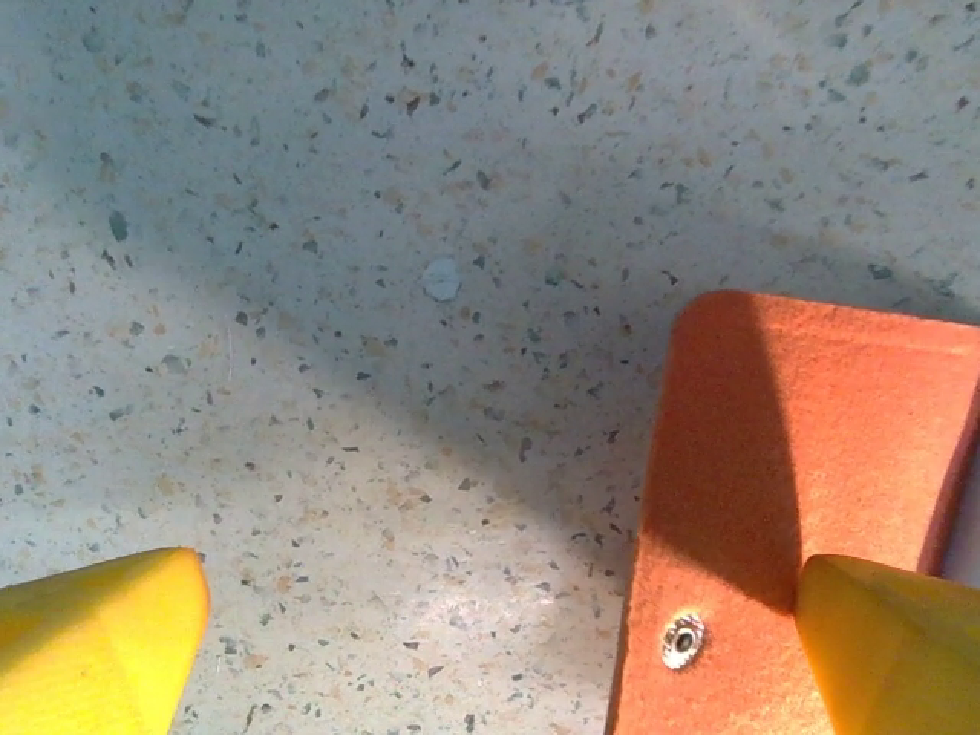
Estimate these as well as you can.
Prompt: Estimate the left/right move needed to align the gripper with the snap stud at (685, 637).
Response: 2.8 cm to the right

Prompt: How much higher or lower than the tool line is the snap stud at (685, 637), as seen by the wrist camera?
Response: 0.4 cm down

Prompt: Need depth of the snap stud at (685, 637) from the camera.
Response: Approx. 8.9 cm

